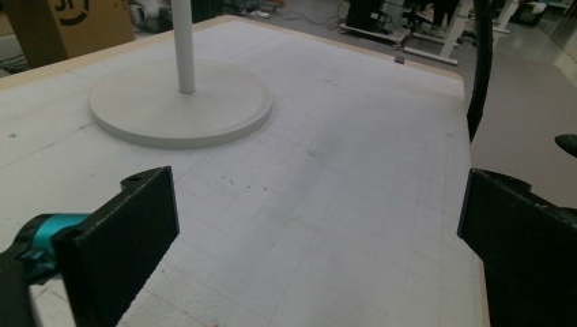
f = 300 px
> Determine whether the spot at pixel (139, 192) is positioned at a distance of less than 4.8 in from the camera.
Yes
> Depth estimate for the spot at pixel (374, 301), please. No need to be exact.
19 cm
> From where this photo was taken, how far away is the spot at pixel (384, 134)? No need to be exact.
38 cm
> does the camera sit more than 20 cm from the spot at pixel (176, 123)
Yes
